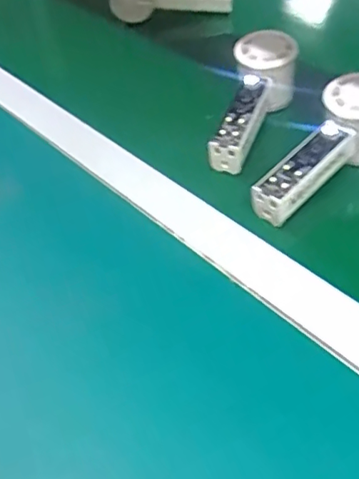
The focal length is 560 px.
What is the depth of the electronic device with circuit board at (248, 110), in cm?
50.6
